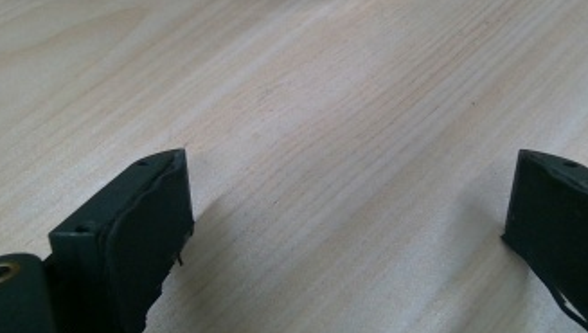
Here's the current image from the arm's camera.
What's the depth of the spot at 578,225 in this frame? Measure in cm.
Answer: 6.9cm.
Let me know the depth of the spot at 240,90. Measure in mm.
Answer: 123mm.
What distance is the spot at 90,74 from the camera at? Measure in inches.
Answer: 5.1in.
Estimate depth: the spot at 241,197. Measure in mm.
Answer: 108mm.
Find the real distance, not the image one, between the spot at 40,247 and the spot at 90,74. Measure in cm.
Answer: 5.6cm.
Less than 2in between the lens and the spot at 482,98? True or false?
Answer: False.
